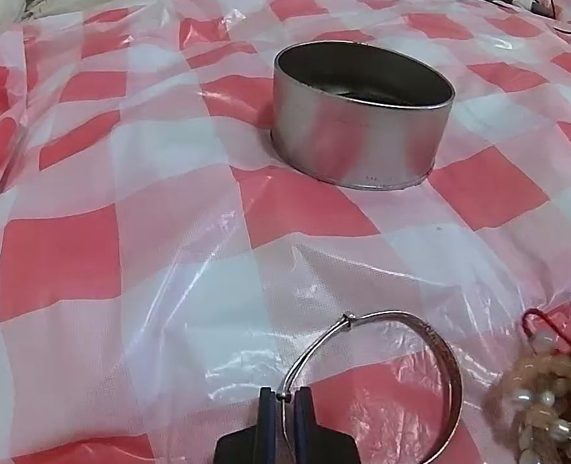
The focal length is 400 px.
Query: Distance of point (297, 57) from camera < 6in?
Result: Nope
Query: What is the depth value of point (102, 412) in inches? Just the number.
Result: 4.5
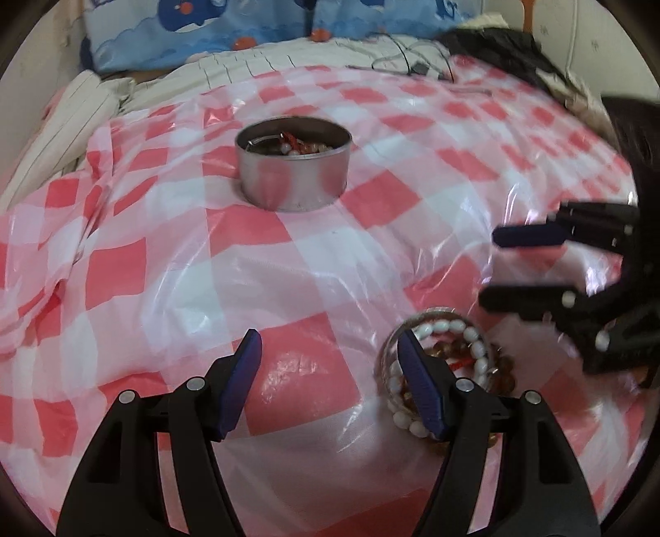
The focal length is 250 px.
Query: Distance of point (310, 461) from camera < 1in?
Result: Nope
Query: What is the depth value of point (285, 467) in inches? Just the number.
Result: 3.4
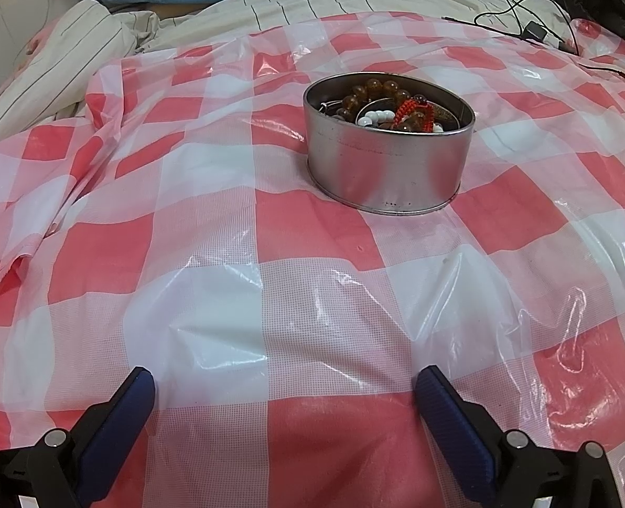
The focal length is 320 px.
Query: Distance of point (305, 181) from camera < 5.3in?
Result: Nope
Query: What is the depth value of point (135, 475) in inches? Just the number.
Result: 3.4
